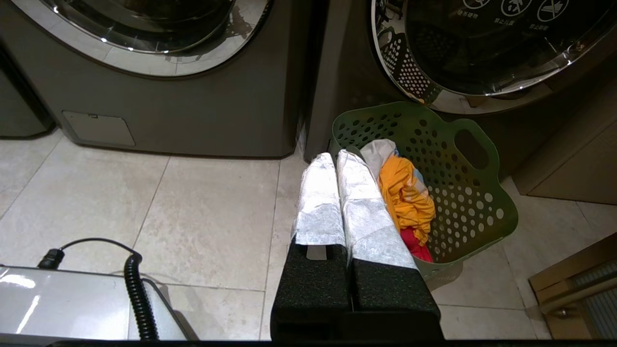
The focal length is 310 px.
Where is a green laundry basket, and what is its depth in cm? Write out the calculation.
Position in the image: (476, 218)
Edge pixels: (379, 105), (486, 247)
Span in the image = √((486 − 379)² + (247 − 105)²) = 178 px
Physical span ≈ 38.6 cm
Distance from the camera = focal length × physical span ÷ span in the image = 310 × 38.6 ÷ 178 = 67.2 cm
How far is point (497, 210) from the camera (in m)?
0.645
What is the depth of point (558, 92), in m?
0.733
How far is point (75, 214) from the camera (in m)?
0.770
